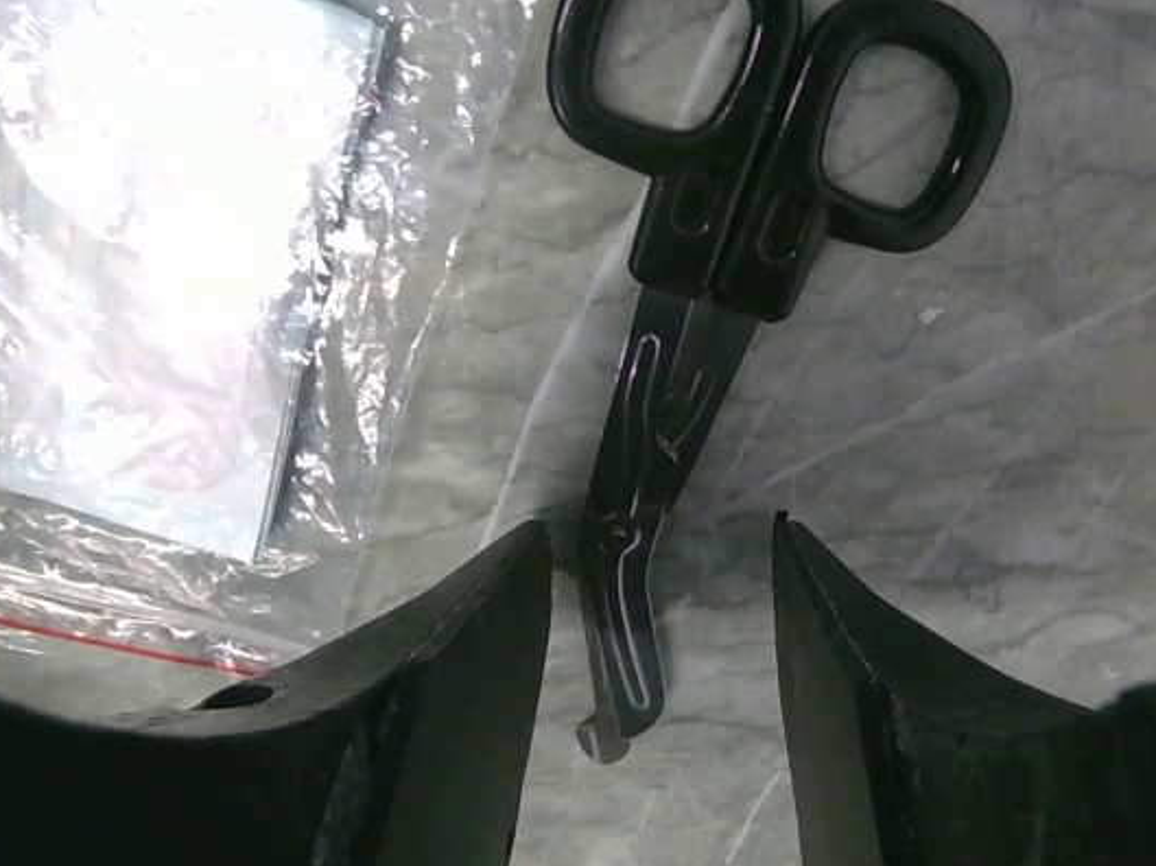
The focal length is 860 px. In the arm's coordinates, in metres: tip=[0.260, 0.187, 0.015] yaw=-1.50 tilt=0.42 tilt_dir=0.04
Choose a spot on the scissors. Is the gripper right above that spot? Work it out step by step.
Scissors: at (744, 206)
Going straight down, the gripper lands at: (659, 537)
Gap right in the image ≈ 0.013 m
Gap up in the image ≈ 0.057 m
Image right, in the arm's axes = (cos(yaw), sin(yaw)) = (cos(-1.50), sin(-1.50)) = (0.071, -0.997)
Image up, in the arm's axes = (-sin(yaw), cos(yaw)) = (0.997, 0.071)
Move = gap right × image right + gap up × image up = 0.013 × (0.071, -0.997) + 0.057 × (0.997, 0.071) = (0.058, -0.009) m
Target = tip + move = (0.260, 0.187) + (0.058, -0.009) = (0.318, 0.178) m
Distance to move = √(0.058² + (-0.009)²) = 0.059 m
Lined up (within 0.02 m)? 0.059 ≥ 0.02, so no
